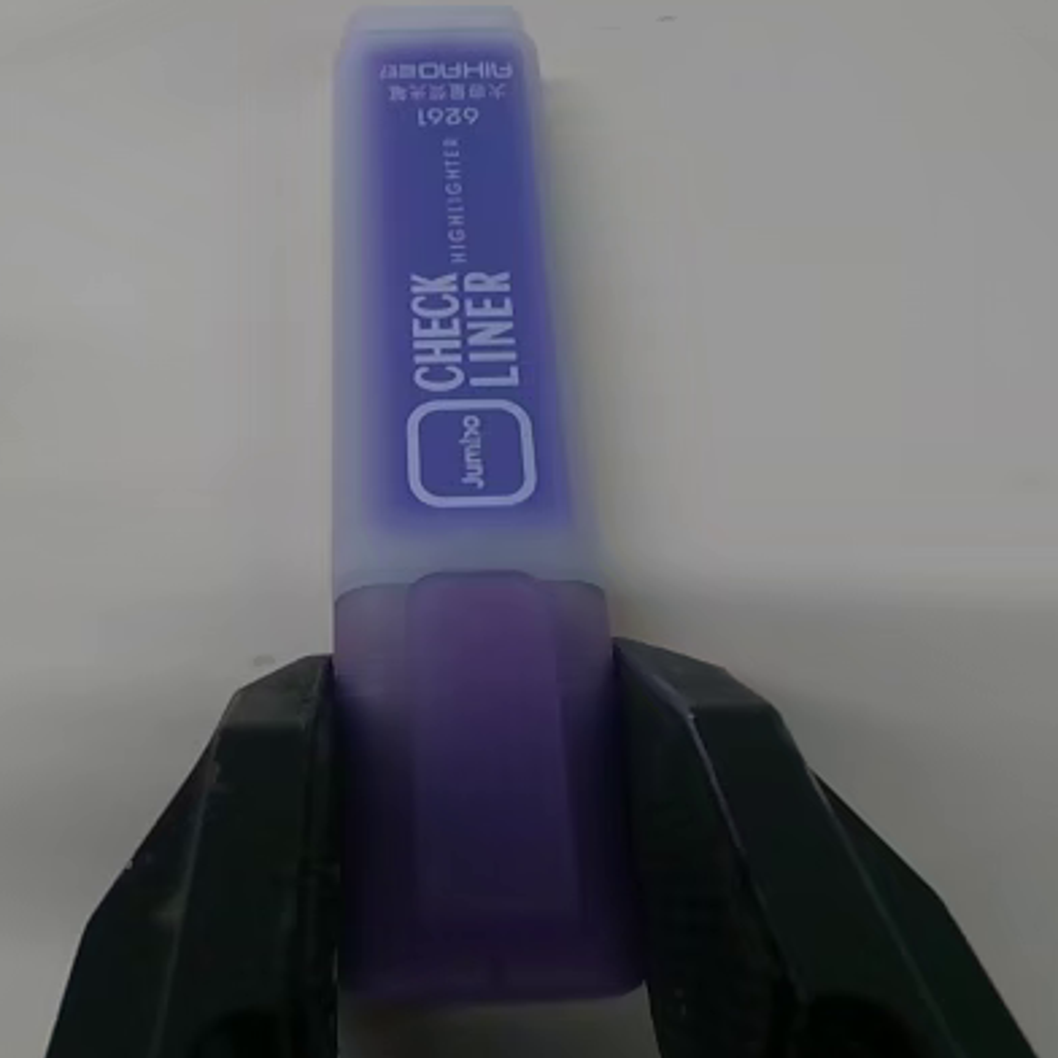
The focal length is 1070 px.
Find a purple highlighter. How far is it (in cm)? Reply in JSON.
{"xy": [487, 870], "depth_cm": 8.1}
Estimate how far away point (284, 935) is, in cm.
6.2
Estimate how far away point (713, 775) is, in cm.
6.9
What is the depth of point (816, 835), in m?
0.065
